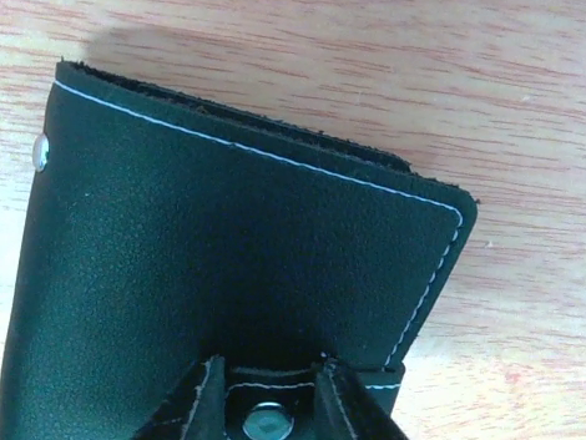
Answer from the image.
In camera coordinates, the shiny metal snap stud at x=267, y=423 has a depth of 0.095 meters.
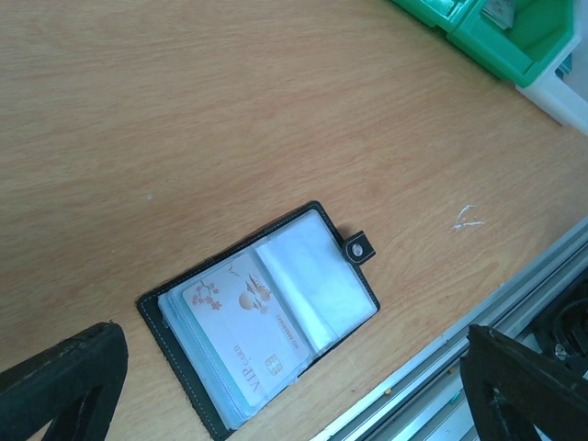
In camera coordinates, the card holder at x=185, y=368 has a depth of 0.223 meters.
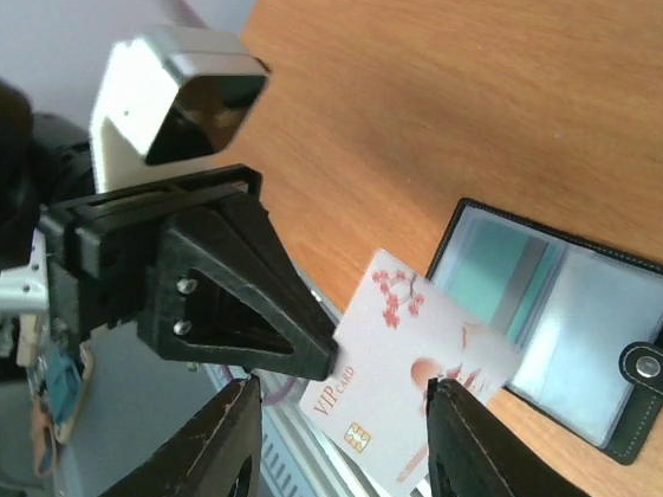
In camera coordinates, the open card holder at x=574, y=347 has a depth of 0.256 meters.
